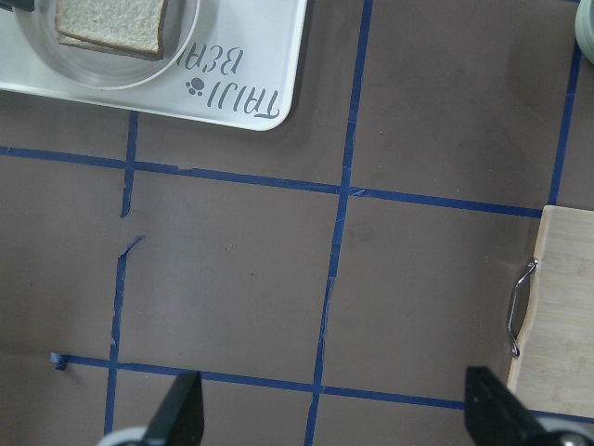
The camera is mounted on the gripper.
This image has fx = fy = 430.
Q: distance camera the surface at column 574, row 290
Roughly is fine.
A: 48 cm
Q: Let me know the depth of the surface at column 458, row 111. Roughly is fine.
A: 48 cm
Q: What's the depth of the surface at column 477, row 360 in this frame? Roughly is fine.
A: 51 cm
